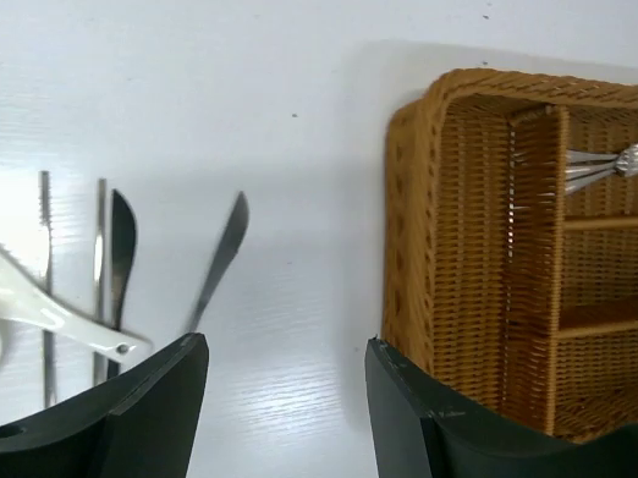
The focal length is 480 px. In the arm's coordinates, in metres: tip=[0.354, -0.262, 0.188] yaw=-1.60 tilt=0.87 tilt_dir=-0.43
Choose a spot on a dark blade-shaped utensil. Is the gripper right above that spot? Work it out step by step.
Dark blade-shaped utensil: pixel (235, 227)
Spot straight below the gripper: (176, 293)
Offset right in the picture ≈ 0.038 m
Offset up in the picture ≈ 0.041 m
Picture right, in the arm's axes = (cos(yaw), sin(yaw)) = (cos(-1.60), sin(-1.60)) = (-0.029, -1.000)
Picture up, in the arm's axes = (-sin(yaw), cos(yaw)) = (1.000, -0.029)
Move = offset right * picture right + offset up * picture up = 0.038 * (-0.029, -1.000) + 0.041 * (1.000, -0.029) = (0.040, -0.039) m
Target = tip + move = (0.354, -0.262) + (0.040, -0.039) = (0.394, -0.301) m
Length of the move = sqrt(0.040^2 + (-0.039)^2) = 0.056 m
Lined up (within 0.02 m)? 0.056 >= 0.02, so no
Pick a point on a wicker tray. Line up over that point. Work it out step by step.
Wicker tray: pixel (520, 300)
Spot straight below the gripper: (176, 293)
Offset right in the picture ≈ 0.268 m
Offset up in the picture ≈ -0.011 m
Picture right, in the arm's axes = (cos(yaw), sin(yaw)) = (cos(-1.60), sin(-1.60)) = (-0.029, -1.000)
Picture up, in the arm's axes = (-sin(yaw), cos(yaw)) = (1.000, -0.029)
Move = offset right * picture right + offset up * picture up = 0.268 * (-0.029, -1.000) + (-0.011) * (1.000, -0.029) = (-0.019, -0.268) m
Target = tip + move = (0.354, -0.262) + (-0.019, -0.268) = (0.335, -0.530) m
Length of the move = sqrt((-0.019)^2 + (-0.268)^2) = 0.269 m
Lined up already (within 0.02 m)? 0.269 >= 0.02, so no
